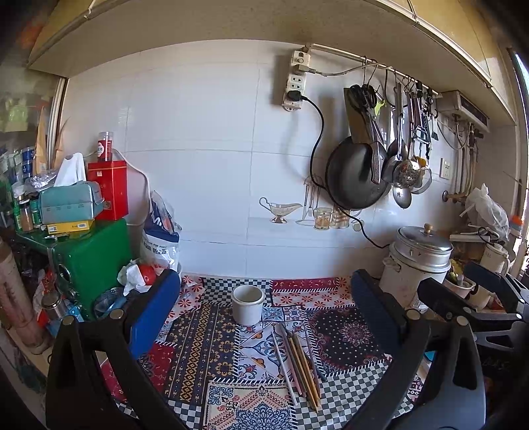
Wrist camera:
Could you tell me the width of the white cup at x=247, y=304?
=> 0.083 m
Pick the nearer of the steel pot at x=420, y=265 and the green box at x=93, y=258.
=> the green box
